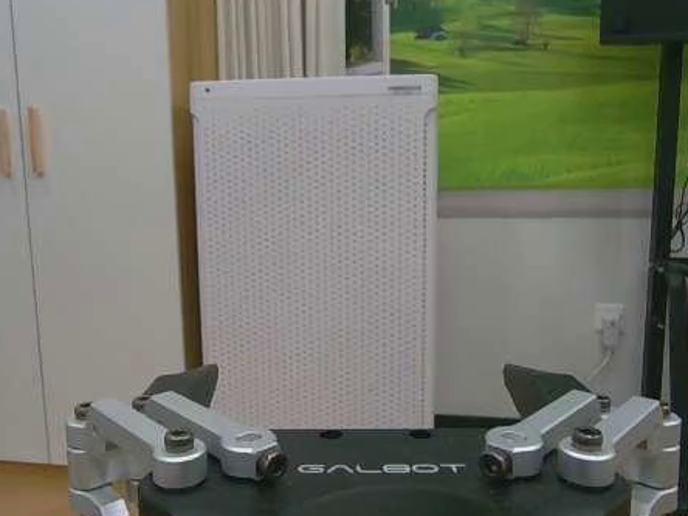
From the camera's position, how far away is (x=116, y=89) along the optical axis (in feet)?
4.63

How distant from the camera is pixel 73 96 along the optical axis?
56.22 inches

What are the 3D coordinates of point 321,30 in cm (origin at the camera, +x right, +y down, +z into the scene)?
(-6.2, -62.8, 165.0)

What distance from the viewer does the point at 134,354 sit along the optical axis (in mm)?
1529

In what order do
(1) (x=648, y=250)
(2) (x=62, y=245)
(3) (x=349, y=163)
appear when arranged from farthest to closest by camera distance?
(1) (x=648, y=250) → (2) (x=62, y=245) → (3) (x=349, y=163)

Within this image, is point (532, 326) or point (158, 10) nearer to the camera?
point (158, 10)

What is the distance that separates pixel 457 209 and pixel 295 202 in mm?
656

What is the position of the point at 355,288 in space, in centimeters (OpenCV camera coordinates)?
(2.6, 6.9, 138.9)

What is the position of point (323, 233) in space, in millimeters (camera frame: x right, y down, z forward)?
(-47, -57, 1375)

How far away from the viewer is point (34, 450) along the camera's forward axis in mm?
1624

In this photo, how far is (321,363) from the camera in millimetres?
1434

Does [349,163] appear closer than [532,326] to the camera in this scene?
Yes

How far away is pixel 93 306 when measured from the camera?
4.988 ft

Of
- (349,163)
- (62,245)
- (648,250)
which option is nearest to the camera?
(349,163)

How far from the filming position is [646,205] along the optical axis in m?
1.76

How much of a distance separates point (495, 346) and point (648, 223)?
574 mm

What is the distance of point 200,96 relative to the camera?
135.9cm

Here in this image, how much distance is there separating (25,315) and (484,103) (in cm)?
139.1

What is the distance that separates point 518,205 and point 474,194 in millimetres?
131

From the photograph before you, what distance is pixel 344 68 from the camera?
174.0 cm

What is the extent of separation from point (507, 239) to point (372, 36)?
729 millimetres

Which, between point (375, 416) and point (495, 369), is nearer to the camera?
point (375, 416)

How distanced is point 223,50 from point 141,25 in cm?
35.1
